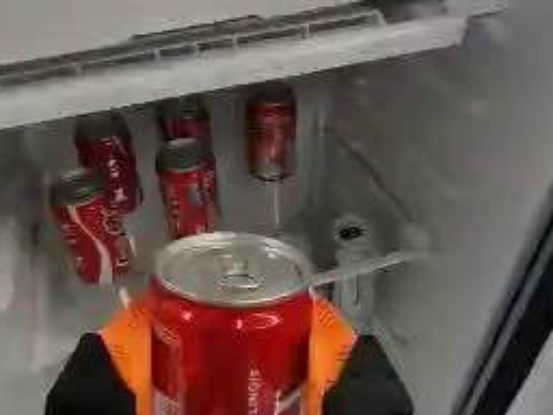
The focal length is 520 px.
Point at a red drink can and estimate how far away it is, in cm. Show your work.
Pixel: (91, 228)
Endpoints: (70, 171), (111, 282)
Apparent size = √((111 − 70)² + (282 − 171)²) = 118 px
Actual size ≈ 11.8 cm
Depth = focal length × actual size ÷ apparent size = 520 × 11.8 ÷ 118 = 52.0 cm
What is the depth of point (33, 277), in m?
0.493
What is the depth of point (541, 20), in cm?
32.6
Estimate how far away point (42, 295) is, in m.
0.504
